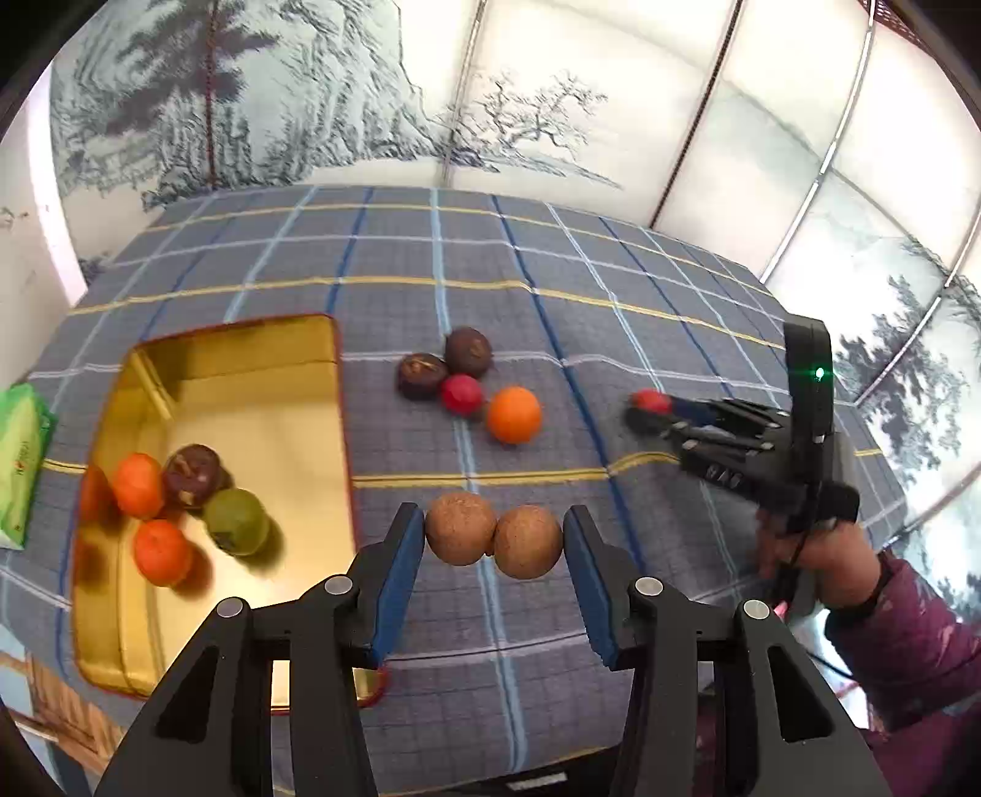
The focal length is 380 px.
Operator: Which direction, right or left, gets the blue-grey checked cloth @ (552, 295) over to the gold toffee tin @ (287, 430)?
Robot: left
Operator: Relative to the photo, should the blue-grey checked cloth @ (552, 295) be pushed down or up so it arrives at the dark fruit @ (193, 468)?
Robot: down
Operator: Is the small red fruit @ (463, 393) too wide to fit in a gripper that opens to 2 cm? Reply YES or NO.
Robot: YES
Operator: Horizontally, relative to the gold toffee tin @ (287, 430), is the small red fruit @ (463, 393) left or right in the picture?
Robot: right
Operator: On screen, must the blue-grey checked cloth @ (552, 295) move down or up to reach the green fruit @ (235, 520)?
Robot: down
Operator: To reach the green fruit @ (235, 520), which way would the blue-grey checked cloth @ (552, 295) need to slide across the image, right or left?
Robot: left
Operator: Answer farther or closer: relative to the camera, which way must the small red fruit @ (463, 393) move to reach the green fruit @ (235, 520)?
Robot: closer
